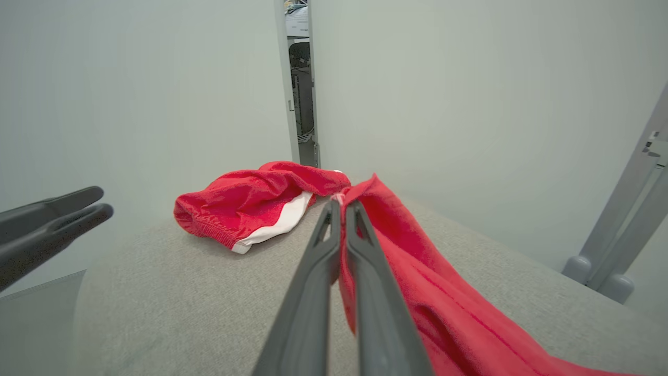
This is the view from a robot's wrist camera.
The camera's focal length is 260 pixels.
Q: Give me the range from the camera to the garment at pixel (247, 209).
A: About 39.0 cm.
